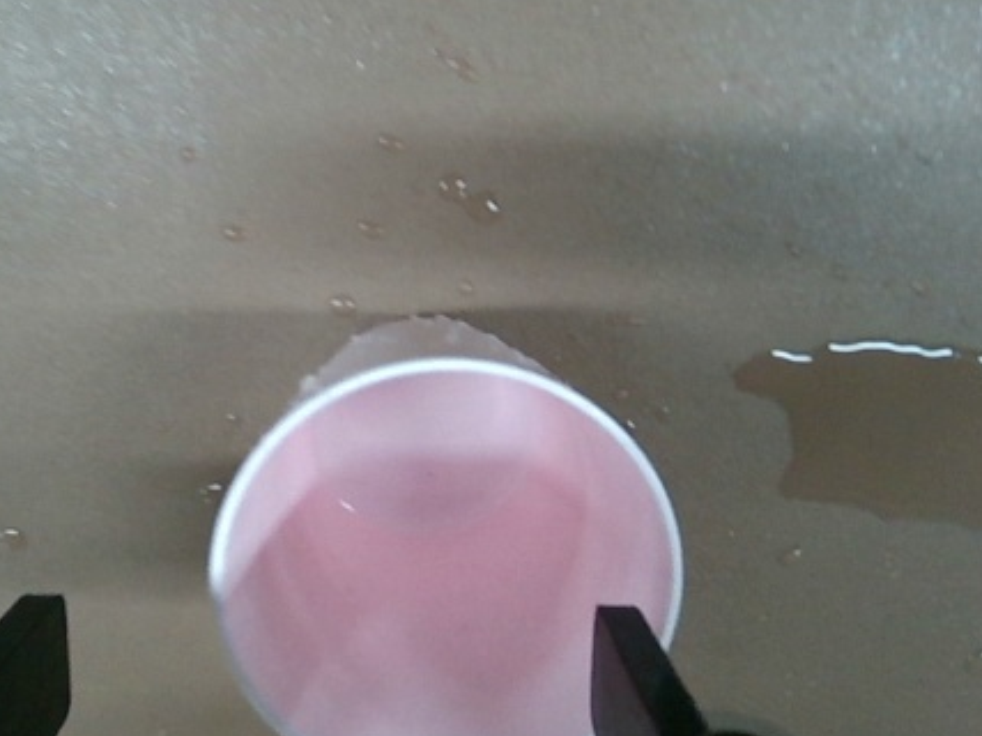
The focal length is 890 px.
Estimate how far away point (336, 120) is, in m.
0.211
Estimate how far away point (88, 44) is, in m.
0.207
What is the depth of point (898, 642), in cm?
24.2
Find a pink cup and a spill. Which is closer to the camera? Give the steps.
Pink cup: pixel (408, 640), depth ≈ 19.6 cm
Spill: pixel (909, 431), depth ≈ 22.9 cm
Comparison: 19.6 < 22.9
Closer: pink cup
